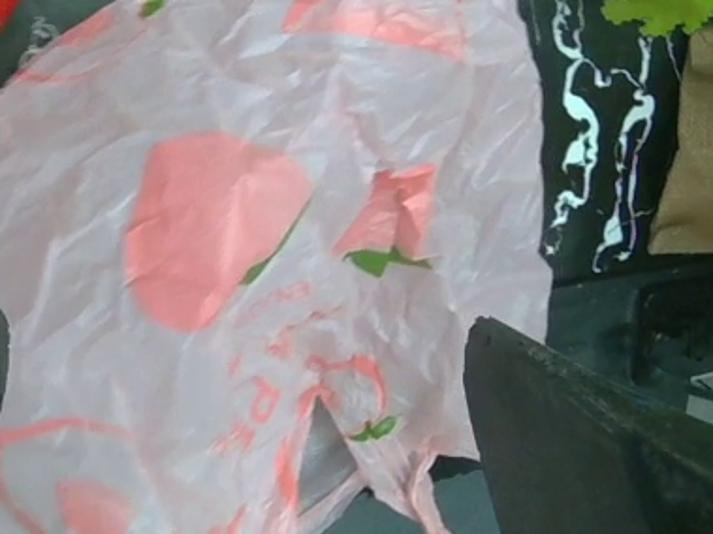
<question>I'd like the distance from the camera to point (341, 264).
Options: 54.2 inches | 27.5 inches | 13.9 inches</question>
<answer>13.9 inches</answer>
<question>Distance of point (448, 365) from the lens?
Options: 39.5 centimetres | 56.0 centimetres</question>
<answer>39.5 centimetres</answer>
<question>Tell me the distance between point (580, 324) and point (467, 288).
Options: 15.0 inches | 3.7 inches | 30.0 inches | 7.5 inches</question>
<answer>7.5 inches</answer>
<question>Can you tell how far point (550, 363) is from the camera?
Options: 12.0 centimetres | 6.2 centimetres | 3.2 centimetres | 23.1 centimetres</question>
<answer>12.0 centimetres</answer>
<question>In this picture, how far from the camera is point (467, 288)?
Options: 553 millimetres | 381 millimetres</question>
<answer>381 millimetres</answer>
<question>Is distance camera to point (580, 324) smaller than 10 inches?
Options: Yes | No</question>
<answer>No</answer>
